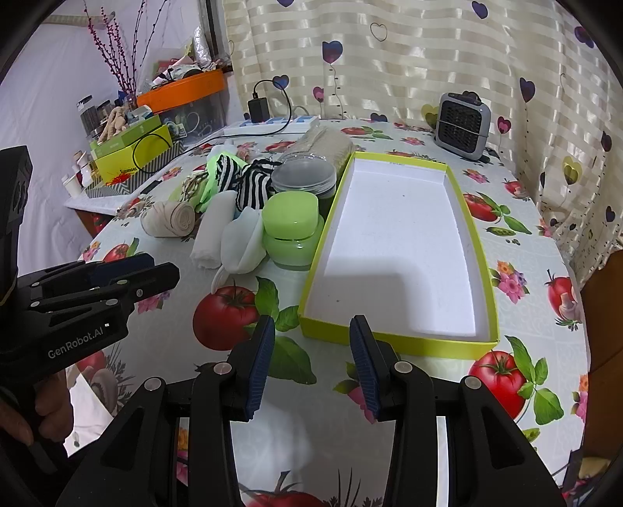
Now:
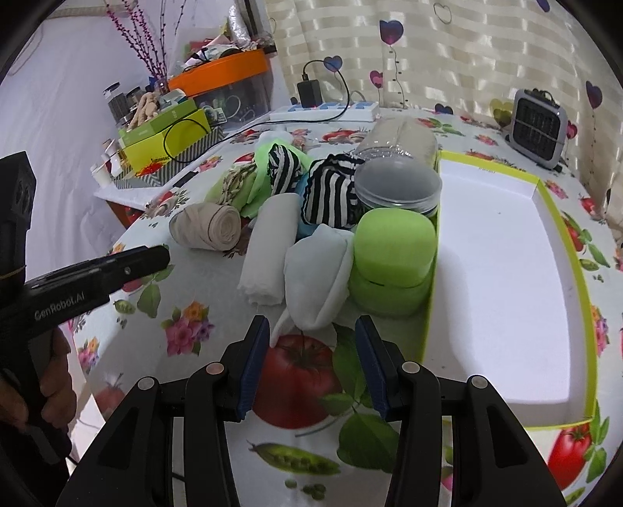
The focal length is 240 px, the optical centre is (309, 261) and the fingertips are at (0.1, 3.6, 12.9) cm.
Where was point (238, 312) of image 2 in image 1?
[191, 276]
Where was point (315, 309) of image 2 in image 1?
[238, 258]
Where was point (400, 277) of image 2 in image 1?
[290, 232]
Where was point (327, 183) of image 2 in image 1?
[253, 180]
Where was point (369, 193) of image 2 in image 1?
[281, 184]
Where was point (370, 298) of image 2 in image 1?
[278, 254]
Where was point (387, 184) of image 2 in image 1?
[295, 177]
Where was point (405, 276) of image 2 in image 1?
[294, 231]
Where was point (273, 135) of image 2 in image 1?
[222, 147]
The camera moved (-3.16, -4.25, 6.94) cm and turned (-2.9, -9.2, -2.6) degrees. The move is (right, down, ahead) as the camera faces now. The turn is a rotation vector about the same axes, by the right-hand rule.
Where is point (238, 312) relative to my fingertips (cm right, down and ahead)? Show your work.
Same point in image 1: (191, 276)
Lens distortion: small
With the camera's turn undone = (191, 276) rotated by (2.9, 9.2, 2.6) degrees = (236, 259)
Shift in y = 259 − 312 = -53 px
Pixels from centre = 259 − 261 = -2 px
Depth = (focal length × move down − pixels from centre × move ahead) ÷ shift = (240 × (-4.25) − (-2) × 6.94) ÷ (-53) = (-1020 − (-13.88)) ÷ (-53) = -1006.12 ÷ (-53) = 19.0 cm
Right of the camera ≈ -6.0 cm
Down from the camera ≈ 4.2 cm
Offset = (right, down, depth) − fingertips = (-6.0, 4.2, 19.0) − (0.1, 3.6, 12.9) = (-6.1, 0.6, 6.1) cm
Between the fingers? no
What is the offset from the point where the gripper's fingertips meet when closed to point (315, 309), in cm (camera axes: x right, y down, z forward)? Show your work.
Same point in image 1: (238, 258)
Lens distortion: small
With the camera's turn undone = (238, 258) rotated by (2.9, 9.2, 2.6) degrees = (279, 244)
Shift in y = 244 − 309 = -65 px
Pixels from centre = 244 − 261 = -17 px
Depth = (focal length × move down − pixels from centre × move ahead) ÷ shift = (240 × (-4.25) − (-17) × 6.94) ÷ (-65) = (-1020 − (-117.98)) ÷ (-65) = -902.02 ÷ (-65) = 13.9 cm
Right of the camera = (x − centre x) × depth ÷ focal length = (315 − 309) × 13.9 ÷ 240 = 0.3 cm
Down from the camera = (y − centre y) × depth ÷ focal length = (309 − 261) × 13.9 ÷ 240 = 2.8 cm
Offset = (right, down, depth) − fingertips = (0.3, 2.8, 13.9) − (0.1, 3.6, 12.9) = (0.2, -0.8, 1.0) cm
Between the fingers? maybe
